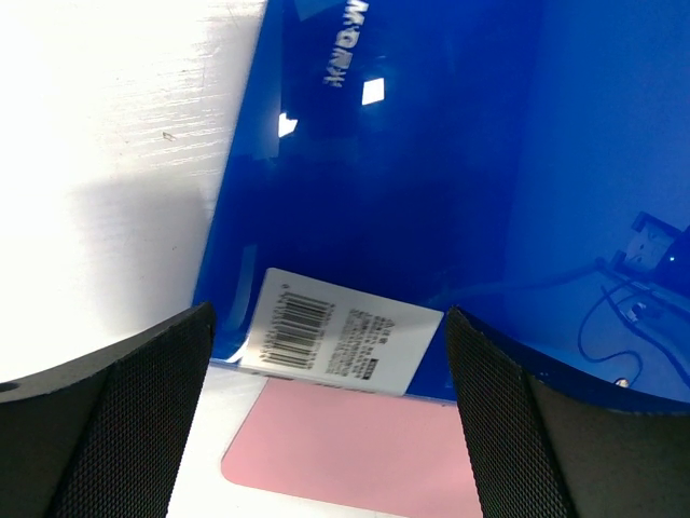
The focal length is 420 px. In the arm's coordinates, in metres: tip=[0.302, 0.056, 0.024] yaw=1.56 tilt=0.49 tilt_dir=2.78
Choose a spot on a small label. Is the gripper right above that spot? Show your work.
Small label: at (317, 331)
Spot straight below the gripper: (320, 289)
Error right in the picture ≈ -0.001 m
Error up in the picture ≈ -0.020 m
Picture right, in the arm's axes = (cos(yaw), sin(yaw)) = (cos(1.56), sin(1.56)) = (0.011, 1.000)
Picture up, in the arm's axes = (-sin(yaw), cos(yaw)) = (-1.000, 0.011)
Move = error right · picture right + error up · picture up = -0.001 · (0.011, 1.000) + (-0.020) · (-1.000, 0.011) = (0.020, -0.001) m
New position = tip + move = (0.302, 0.056) + (0.020, -0.001) = (0.322, 0.055) m
Distance to move = √(0.020² + (-0.001)²) = 0.02002 m
Lined up (within 0.02 m)? 0.02002 ≥ 0.02, so no
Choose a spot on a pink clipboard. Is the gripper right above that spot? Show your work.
Pink clipboard: at (384, 453)
Spot straight below the gripper: (320, 289)
Error right in the picture ≈ 0.032 m
Error up in the picture ≈ -0.101 m
Picture right, in the arm's axes = (cos(yaw), sin(yaw)) = (cos(1.56), sin(1.56)) = (0.011, 1.000)
Picture up, in the arm's axes = (-sin(yaw), cos(yaw)) = (-1.000, 0.011)
Move = error right · picture right + error up · picture up = 0.032 · (0.011, 1.000) + (-0.101) · (-1.000, 0.011) = (0.101, 0.031) m
New position = tip + move = (0.302, 0.056) + (0.101, 0.031) = (0.403, 0.087) m
Distance to move = √(0.101² + 0.031²) = 0.106 m
Lined up (within 0.02 m)? 0.106 ≥ 0.02, so no
